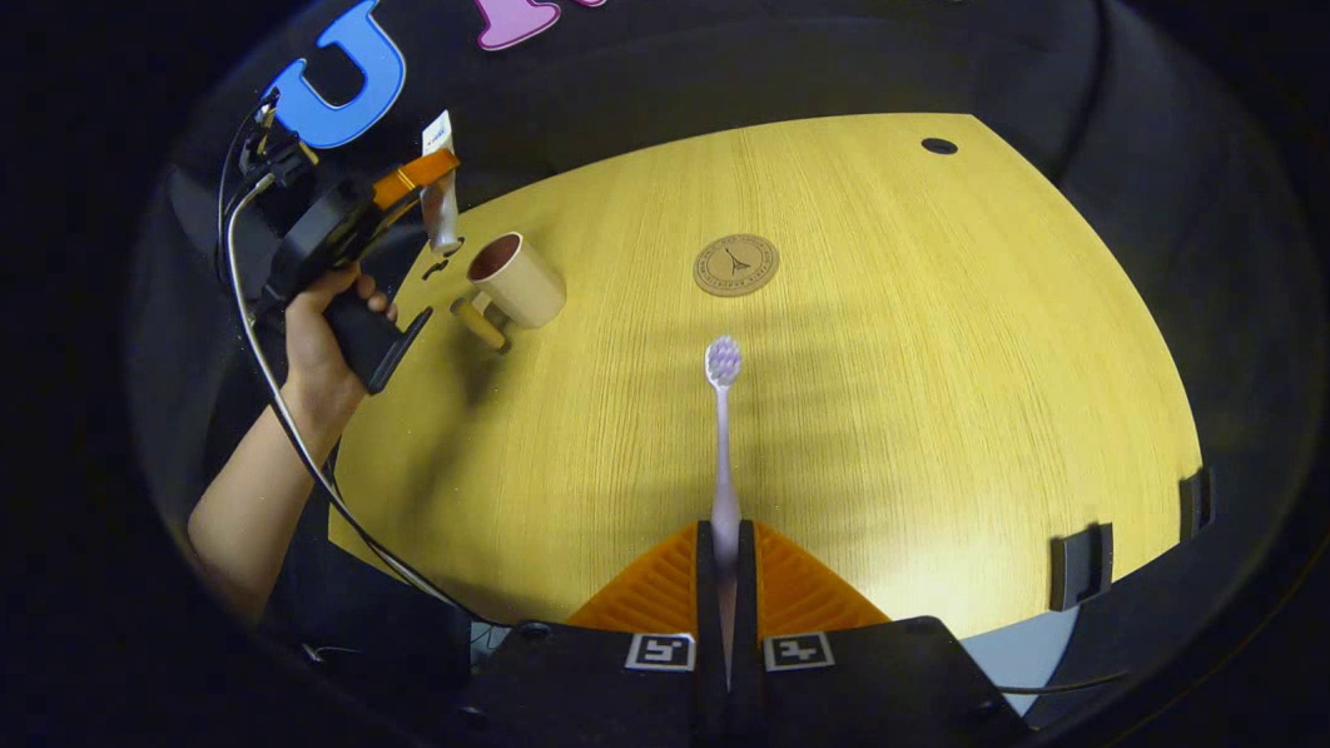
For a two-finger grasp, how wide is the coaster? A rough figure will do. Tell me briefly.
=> Just about 9 centimeters.
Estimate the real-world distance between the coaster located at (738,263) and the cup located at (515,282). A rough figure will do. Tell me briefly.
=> Around 23 centimeters, point to point.
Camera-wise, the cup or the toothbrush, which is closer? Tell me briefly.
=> The toothbrush is closest.
